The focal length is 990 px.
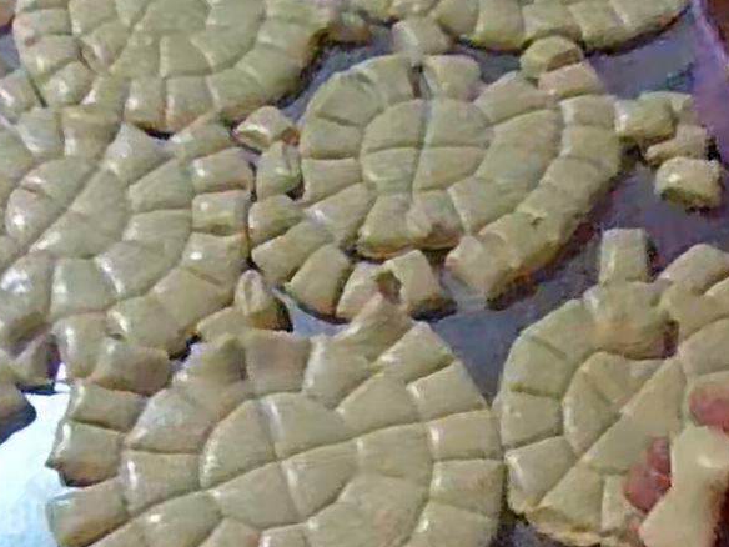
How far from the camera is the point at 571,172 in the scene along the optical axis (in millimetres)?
672

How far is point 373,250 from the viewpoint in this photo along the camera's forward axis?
64.2 cm

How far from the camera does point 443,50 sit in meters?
0.731

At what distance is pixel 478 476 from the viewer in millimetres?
557

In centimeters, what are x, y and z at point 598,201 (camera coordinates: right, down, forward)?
(15.2, -4.6, 66.2)

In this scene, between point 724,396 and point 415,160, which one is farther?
point 415,160

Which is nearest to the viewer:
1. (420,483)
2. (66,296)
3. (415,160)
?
(420,483)

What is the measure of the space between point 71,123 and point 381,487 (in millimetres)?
339

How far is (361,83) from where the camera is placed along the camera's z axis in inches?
28.25

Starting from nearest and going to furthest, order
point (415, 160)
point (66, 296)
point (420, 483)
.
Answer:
point (420, 483), point (66, 296), point (415, 160)

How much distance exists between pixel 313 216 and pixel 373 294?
0.247 ft

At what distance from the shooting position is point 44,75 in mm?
716

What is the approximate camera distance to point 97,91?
70.8 centimetres

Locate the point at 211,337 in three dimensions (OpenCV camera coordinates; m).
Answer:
(-0.093, 0.039, 0.597)

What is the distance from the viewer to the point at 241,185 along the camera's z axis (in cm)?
66.3

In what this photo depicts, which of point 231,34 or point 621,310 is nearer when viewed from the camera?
point 621,310

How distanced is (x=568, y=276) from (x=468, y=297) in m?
0.065

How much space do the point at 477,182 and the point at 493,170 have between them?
16mm

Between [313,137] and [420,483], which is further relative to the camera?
[313,137]

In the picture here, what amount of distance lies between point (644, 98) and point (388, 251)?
0.212m

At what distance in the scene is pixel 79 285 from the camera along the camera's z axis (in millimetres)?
619

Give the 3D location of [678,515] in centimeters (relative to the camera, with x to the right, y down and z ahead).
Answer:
(10.7, 8.2, 33.4)

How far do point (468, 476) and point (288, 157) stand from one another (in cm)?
25.3
